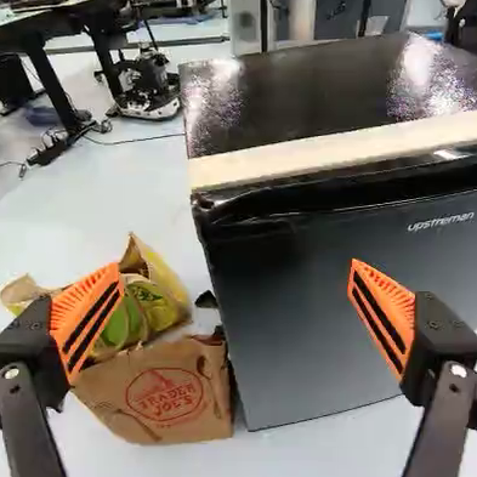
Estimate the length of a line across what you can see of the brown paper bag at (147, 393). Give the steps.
Physical size ≈ 32.6 cm
Edges: (80, 400), (228, 385)
Size in the image = √((228 - 80)² + (400 - 385)²) = 149 px
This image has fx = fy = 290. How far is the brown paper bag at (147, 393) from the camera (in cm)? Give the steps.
Distance from the camera = focal length · physical size / size in the image = 290 · 32.6 / 149 = 63.4 cm
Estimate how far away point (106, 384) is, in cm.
63.2
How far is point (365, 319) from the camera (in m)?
0.16
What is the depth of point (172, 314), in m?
0.92
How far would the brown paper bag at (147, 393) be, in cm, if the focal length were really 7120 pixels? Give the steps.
Distance from the camera = focal length · physical size / size in the image = 7120 · 32.6 / 149 = 1557.8 cm
